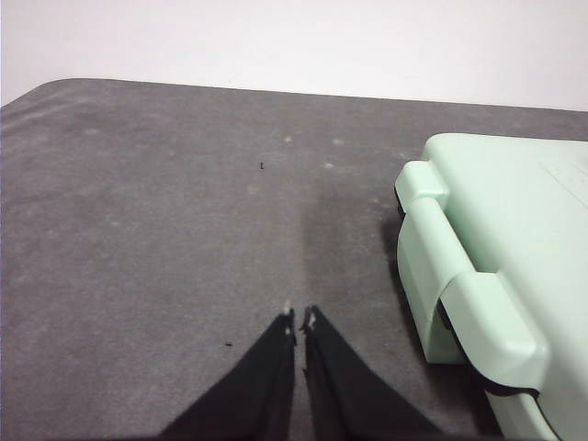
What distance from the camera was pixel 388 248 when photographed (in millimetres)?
346

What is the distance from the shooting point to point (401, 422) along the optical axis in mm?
69

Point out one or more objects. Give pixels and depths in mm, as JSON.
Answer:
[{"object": "table", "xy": [165, 238], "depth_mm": 334}]

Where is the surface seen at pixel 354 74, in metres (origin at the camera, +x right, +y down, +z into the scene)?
(0.086, -0.235, 0.673)

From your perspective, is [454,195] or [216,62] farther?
[216,62]

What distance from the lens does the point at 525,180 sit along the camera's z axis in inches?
10.67

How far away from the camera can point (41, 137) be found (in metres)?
0.468

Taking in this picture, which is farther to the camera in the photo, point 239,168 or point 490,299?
point 239,168

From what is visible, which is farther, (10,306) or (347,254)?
(347,254)

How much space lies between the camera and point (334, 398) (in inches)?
3.02

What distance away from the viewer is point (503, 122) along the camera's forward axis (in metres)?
0.633

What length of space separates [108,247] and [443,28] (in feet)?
1.896

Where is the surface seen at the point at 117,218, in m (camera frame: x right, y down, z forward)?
(-0.154, -0.002, 0.351)

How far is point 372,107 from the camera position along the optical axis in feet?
2.147

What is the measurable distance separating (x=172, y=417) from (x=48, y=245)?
181 mm

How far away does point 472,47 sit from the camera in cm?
65.7

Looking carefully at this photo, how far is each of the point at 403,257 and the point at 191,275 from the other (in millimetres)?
150
